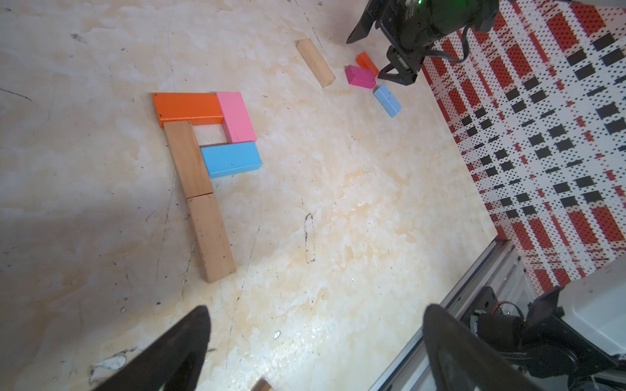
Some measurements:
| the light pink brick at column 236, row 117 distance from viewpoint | 9.9 inches. |
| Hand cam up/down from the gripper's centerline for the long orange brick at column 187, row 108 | Up. |
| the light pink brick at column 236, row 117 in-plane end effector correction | Left 3.6 inches / up 1.9 inches. |
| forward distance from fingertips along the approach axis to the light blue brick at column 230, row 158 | 6.4 inches. |
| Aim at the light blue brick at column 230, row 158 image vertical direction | Up. |
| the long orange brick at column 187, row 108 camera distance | 8.9 inches. |
